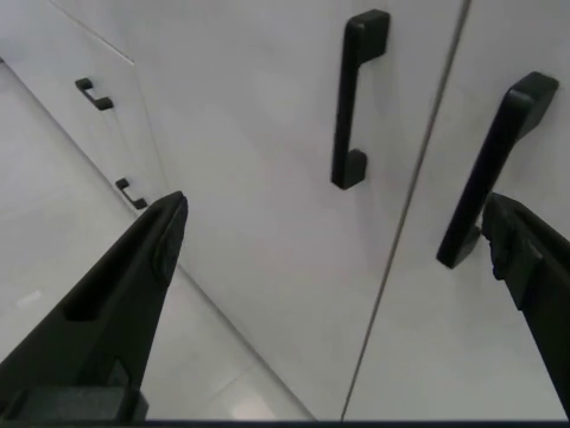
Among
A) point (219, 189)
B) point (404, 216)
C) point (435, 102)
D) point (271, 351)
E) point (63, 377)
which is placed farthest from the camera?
point (271, 351)

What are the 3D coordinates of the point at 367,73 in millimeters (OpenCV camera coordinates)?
(44, -74, 203)

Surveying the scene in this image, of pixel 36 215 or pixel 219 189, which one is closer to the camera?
pixel 219 189

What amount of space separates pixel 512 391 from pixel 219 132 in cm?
30.8

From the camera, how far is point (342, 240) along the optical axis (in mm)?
293

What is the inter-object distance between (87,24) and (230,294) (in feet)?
1.397

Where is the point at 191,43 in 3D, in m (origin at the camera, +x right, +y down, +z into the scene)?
(-0.078, -0.144, 0.332)

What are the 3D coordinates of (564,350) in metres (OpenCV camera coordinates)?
(0.059, 0.029, 0.077)

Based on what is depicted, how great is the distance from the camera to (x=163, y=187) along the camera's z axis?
2.023 ft

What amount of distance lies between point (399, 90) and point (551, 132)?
0.073 meters

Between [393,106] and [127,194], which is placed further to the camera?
[127,194]

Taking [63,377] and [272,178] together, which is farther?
[272,178]

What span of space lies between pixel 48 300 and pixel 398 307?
844 millimetres

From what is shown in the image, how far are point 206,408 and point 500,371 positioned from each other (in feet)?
1.927

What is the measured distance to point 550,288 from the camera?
82 millimetres

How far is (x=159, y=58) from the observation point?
39.8cm

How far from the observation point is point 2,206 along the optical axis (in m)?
1.049

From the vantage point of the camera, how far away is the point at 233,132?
1.145 ft

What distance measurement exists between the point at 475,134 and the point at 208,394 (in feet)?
2.225

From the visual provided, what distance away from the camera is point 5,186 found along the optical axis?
1097 millimetres

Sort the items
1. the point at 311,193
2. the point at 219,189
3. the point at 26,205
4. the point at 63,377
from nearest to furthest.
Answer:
the point at 63,377, the point at 311,193, the point at 219,189, the point at 26,205

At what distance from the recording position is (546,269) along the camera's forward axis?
0.084 m

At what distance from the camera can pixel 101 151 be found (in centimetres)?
87.6
